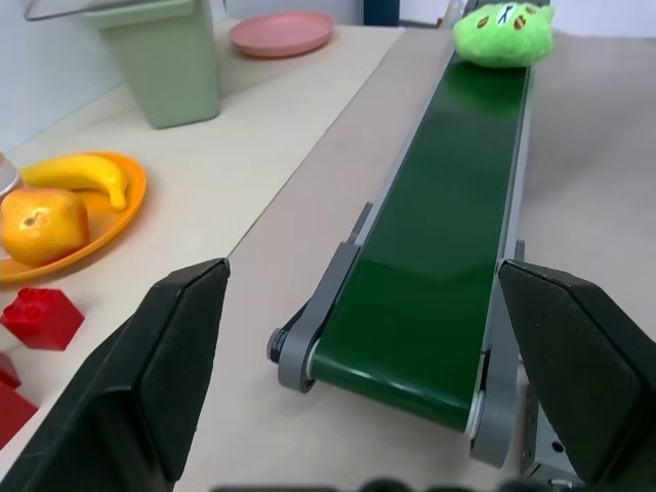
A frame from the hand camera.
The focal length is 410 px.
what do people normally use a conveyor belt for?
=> moving items along
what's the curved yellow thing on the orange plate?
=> it's a banana, possibly a toy one.
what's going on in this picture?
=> a gripper's two dark fingers are in front of a small conveyor belt with a plush toy at its far end, with fruit on a plate, red blocks, a bin and another plate off to the left.
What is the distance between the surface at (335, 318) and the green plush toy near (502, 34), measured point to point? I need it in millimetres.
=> 347 mm
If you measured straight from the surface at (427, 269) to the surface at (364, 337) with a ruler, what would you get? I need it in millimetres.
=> 61 mm
